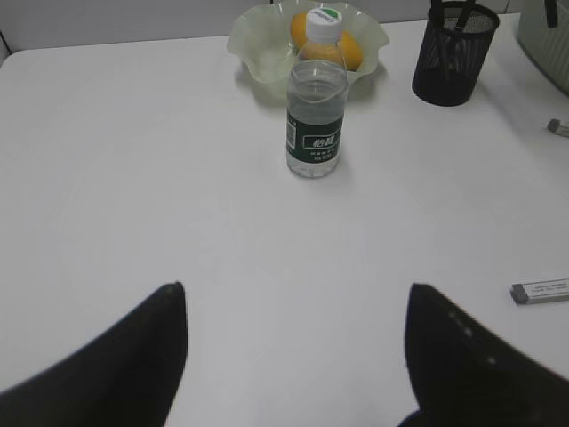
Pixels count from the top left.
Pixel (556, 385) closer than 16 centimetres to the lens?
Answer:
Yep.
Please compute the straight-line distance between pixel (556, 385) and pixel (499, 142). Report lengths in cm. Digits only.
Answer:
50.5
Give the depth of pixel (273, 402) relative to the camera. Report lengths in cm. Digits only.
Answer:
32.8
I need to know which is nearer the camera, pixel (182, 44) or pixel (499, 142).
Answer:
pixel (499, 142)
Pixel (268, 57) and pixel (488, 228): which one is nearer to the camera?
Answer:
pixel (488, 228)
